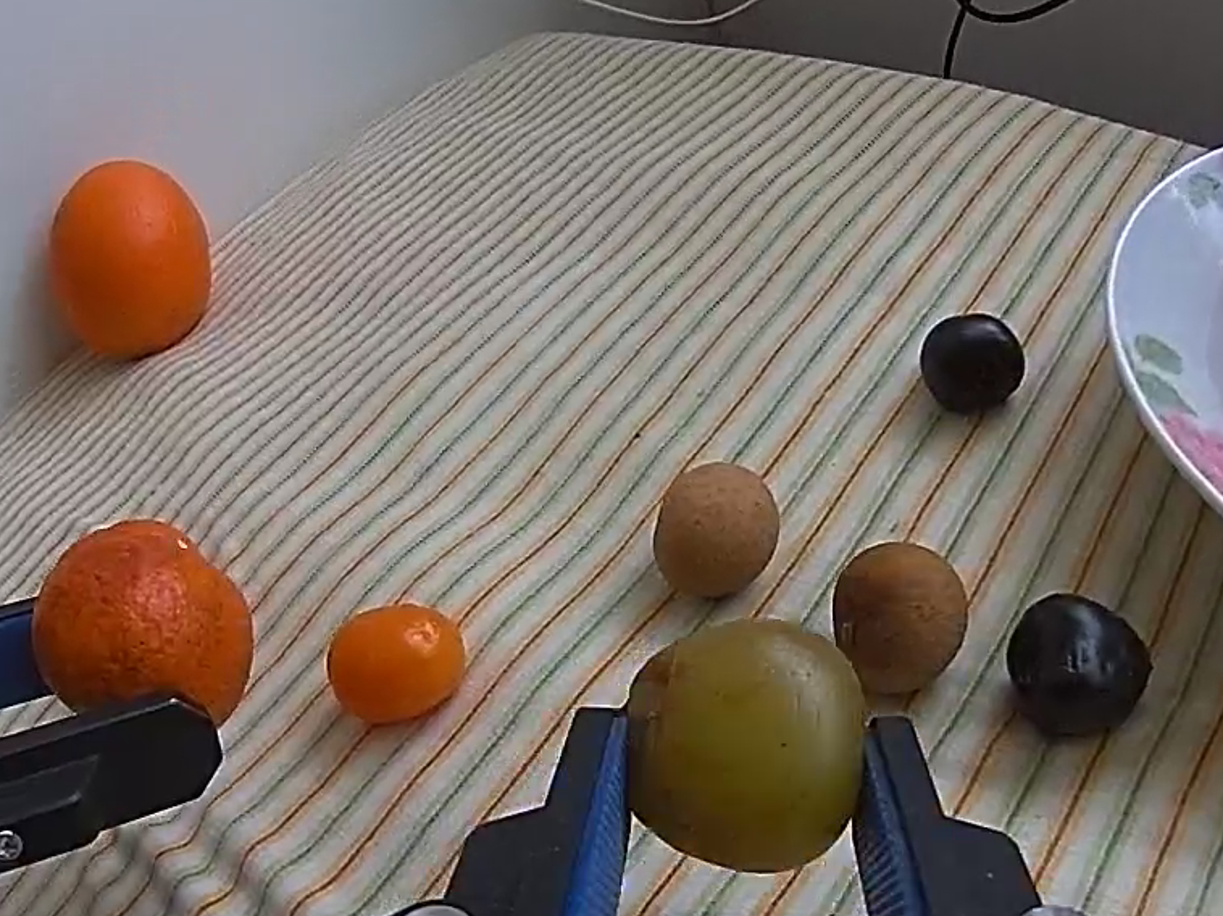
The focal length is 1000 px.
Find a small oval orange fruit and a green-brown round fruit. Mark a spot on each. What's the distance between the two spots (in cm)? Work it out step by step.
Small oval orange fruit: at (136, 612), depth ~ 13.2 cm
Green-brown round fruit: at (744, 728), depth ~ 10.8 cm
Offset in the image plane ~ 9.3 cm
Depth offset = 13.2 - 10.8 = 2.4 cm
Straight-line distance = sqrt(offset in the image plane**2 + depth offset**2) = sqrt(9.3**2 + 2.4**2) = 9.6 cm
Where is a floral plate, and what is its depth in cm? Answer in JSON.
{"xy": [1210, 305], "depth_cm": 21.1}
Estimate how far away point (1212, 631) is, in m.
0.177
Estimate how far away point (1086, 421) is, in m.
0.219
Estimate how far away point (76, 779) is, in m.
0.115
